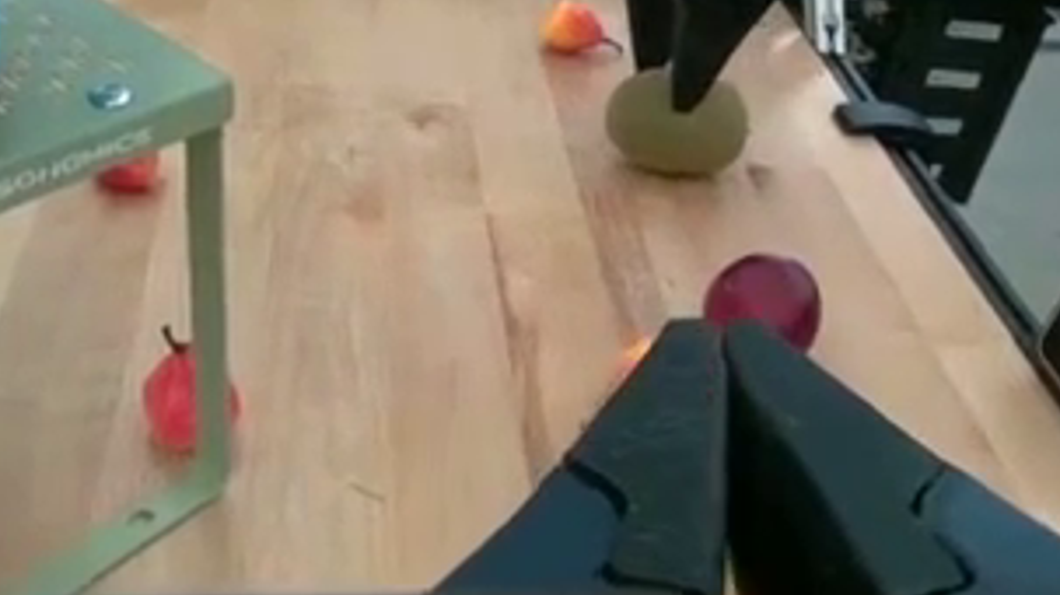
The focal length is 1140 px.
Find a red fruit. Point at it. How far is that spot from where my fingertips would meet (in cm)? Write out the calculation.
Where the fingertips would meet: pixel (708, 360), depth ~ 11.0 cm
Red fruit: pixel (760, 288), depth ~ 43.9 cm
Forward = object depth - fingertip depth = 43.9 - 11.0 = 32.9 cm
Right of the fingertips ~ 5.1 cm
Down from the fingertips ~ 3.0 cm
Total distance = sqrt(forward**2 + right**2 + down**2) = sqrt(32.9**2 + 5.1**2 + 3.0**2) = 33.4 cm
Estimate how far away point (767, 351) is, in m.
0.098
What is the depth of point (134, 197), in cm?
48.5
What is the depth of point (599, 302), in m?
0.480
